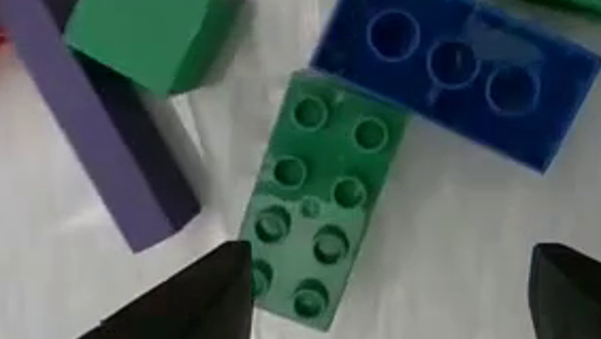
**Question:** Estimate depth: the green block located at (318,197). Use cm. Tell me briefly.
**Answer:** 17.9 cm or so.

**Question:** Estimate depth: the blue block located at (459,58). Use cm. Tell me briefly.
**Answer:** 16.9 cm or so.

**Question:** Quick check: width of the green block located at (318,197) in cm? Tell me briefly.
**Answer:** Best guess: 3.1 cm.

